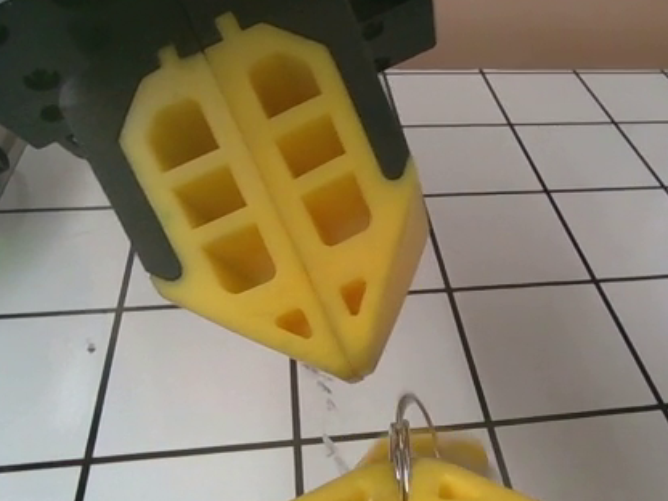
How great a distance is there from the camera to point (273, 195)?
4.37 inches

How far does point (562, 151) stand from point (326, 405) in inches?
12.60

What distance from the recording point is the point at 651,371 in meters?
0.349

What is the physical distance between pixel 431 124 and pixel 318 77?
0.459 meters

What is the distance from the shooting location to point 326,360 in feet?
0.365

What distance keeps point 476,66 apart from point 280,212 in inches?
24.62

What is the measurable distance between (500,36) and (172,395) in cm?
51.6

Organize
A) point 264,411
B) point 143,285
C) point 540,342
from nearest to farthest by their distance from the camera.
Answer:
point 264,411
point 540,342
point 143,285

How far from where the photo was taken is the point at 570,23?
26.09 inches

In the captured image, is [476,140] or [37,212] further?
[476,140]

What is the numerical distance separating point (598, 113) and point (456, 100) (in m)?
0.133

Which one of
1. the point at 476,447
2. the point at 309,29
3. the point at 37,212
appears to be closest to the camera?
the point at 309,29

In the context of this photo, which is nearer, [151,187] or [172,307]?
[151,187]

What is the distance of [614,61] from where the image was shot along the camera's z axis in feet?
2.276

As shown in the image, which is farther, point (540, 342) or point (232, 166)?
point (540, 342)

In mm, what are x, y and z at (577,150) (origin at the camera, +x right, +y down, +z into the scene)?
(208, -86, 527)

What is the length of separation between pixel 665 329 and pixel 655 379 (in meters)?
0.043

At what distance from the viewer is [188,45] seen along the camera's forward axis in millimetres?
112

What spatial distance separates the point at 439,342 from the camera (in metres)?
0.367

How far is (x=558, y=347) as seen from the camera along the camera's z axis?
0.363 m

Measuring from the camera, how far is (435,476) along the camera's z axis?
83mm

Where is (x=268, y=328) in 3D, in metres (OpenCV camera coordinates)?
(-0.011, 0.014, 0.112)

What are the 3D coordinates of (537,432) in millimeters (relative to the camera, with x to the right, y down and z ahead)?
(106, 95, 320)
